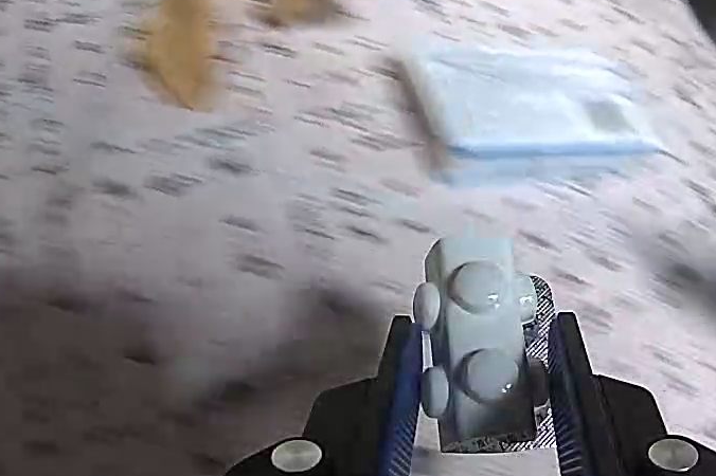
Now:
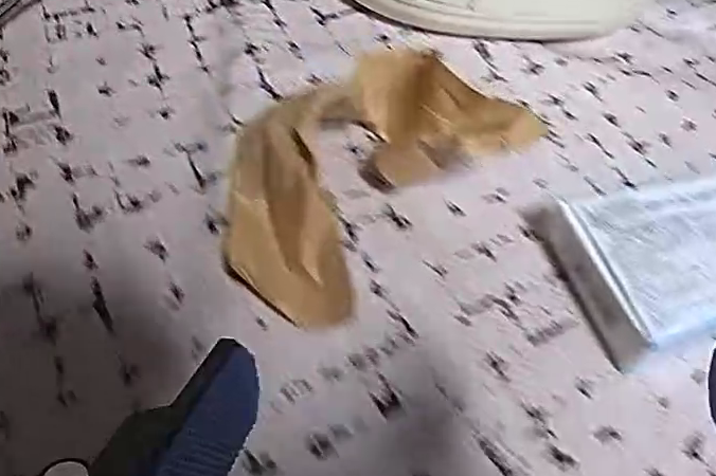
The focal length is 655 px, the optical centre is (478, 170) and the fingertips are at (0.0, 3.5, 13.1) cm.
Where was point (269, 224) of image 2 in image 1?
[177, 34]
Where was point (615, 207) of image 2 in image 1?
[461, 53]
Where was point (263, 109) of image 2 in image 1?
out of view
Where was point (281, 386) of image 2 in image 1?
[154, 144]
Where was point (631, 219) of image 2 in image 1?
[472, 62]
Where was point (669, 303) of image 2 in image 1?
[489, 124]
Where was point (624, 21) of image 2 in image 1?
out of view
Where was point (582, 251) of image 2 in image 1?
[420, 78]
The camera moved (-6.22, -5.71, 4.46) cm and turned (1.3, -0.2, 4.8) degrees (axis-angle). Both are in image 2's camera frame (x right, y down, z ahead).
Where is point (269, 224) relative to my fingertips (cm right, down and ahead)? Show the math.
Same point in image 1: (177, 34)
Lens distortion: too large to triangulate
Estimated depth ≈ 20.2 cm
Right of the camera ≈ -6.7 cm
Down from the camera ≈ 1.7 cm
From the fingertips = (right, down, depth) − fingertips = (-6.7, 1.7, 20.2) − (0.0, 3.5, 13.1) = (-6.7, -1.8, 7.1) cm
Between the fingers? no
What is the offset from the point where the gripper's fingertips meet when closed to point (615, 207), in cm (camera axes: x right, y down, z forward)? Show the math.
Same point in image 1: (461, 53)
Lens distortion: small
Corrected for the turn = (461, 53) rotated by (-1.3, 0.2, -4.8) degrees = (454, 70)
Parallax in x = 454 − 615 = -161 px
Pixels from centre = 454 − 478 = -24 px
Depth = (focal length × move right − pixels from centre × move ahead) ÷ parallax = (655 × (-6.22) − (-24) × 4.46) ÷ (-161) = (-4074.1 − (-107.04)) ÷ (-161) = -3967.06 ÷ (-161) = 24.6 cm
Right of the camera = (x − centre x) × depth ÷ focal length = (615 − 478) × 24.6 ÷ 655 = 5.1 cm
Down from the camera = (y − centre y) × depth ÷ focal length = (207 − 170) × 24.6 ÷ 655 = 1.4 cm
From the fingertips = (right, down, depth) − fingertips = (5.1, 1.4, 24.6) − (0.0, 3.5, 13.1) = (5.1, -2.1, 11.5) cm
Between the fingers? no
